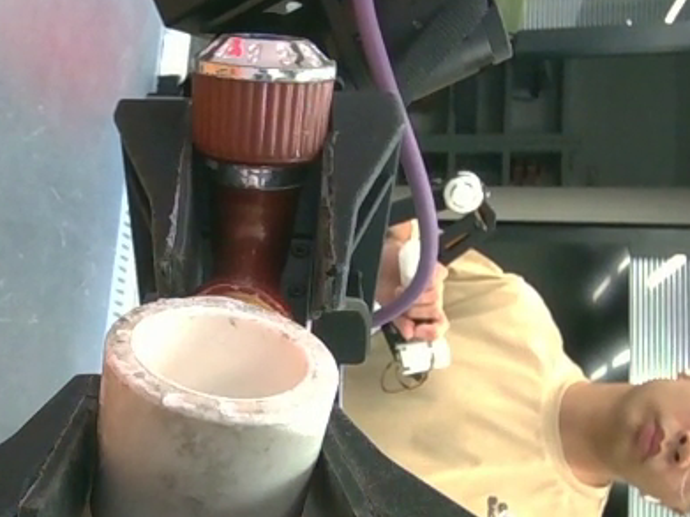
the spot at [316, 37] range from camera: 317mm
true distance the spot at [422, 397] to the spot at [498, 136]: 4308mm
the spot at [11, 470] depth value: 87mm
extra camera distance the spot at [498, 136] compared to the spot at [15, 468]: 5047mm
